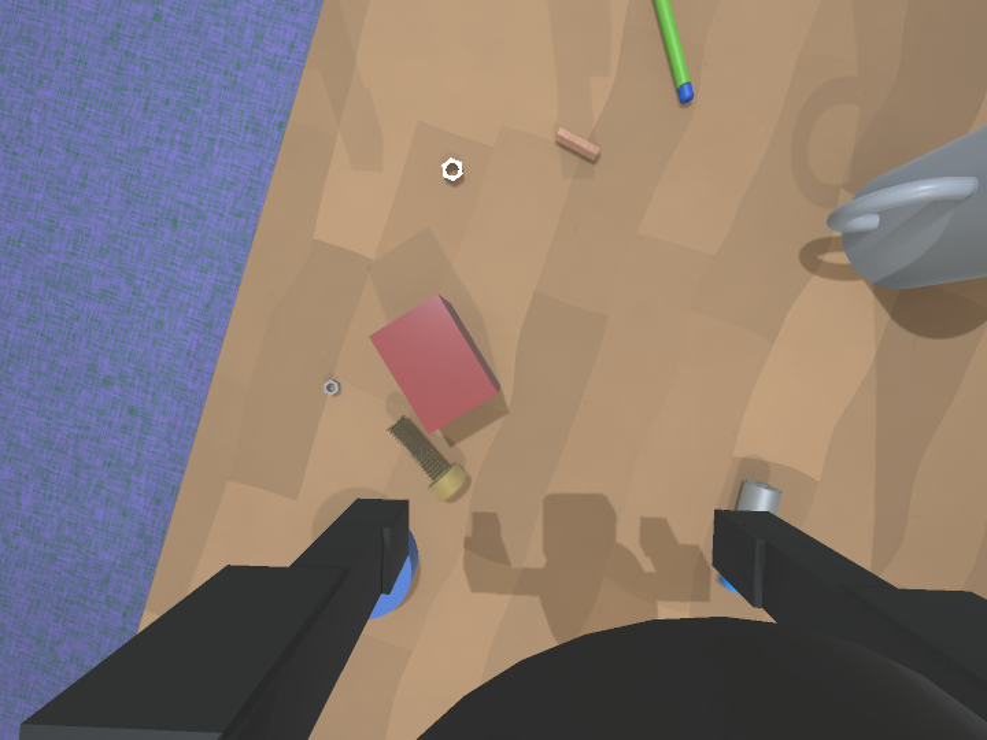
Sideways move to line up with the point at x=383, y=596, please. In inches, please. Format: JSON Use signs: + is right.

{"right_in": -3.8}

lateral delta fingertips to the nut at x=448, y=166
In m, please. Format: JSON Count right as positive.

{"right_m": -0.053}

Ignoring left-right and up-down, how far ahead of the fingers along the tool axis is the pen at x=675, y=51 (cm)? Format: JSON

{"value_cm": 14.6}

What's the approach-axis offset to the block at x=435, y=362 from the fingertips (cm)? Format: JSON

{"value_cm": 11.2}

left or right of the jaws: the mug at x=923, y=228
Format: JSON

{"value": "right"}

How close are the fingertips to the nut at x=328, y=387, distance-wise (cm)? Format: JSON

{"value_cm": 21.5}

